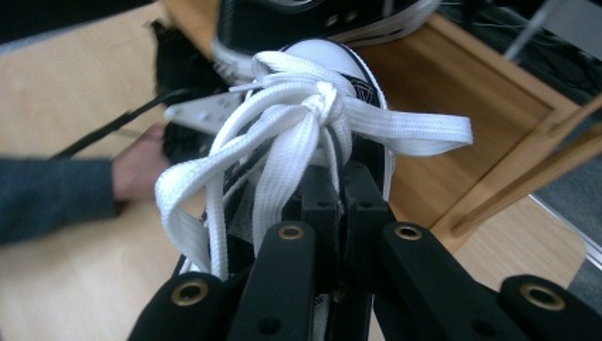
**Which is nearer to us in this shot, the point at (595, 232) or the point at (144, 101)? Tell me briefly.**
Closer: the point at (144, 101)

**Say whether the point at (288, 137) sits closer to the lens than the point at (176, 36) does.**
yes

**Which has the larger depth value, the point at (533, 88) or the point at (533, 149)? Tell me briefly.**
Probably the point at (533, 88).

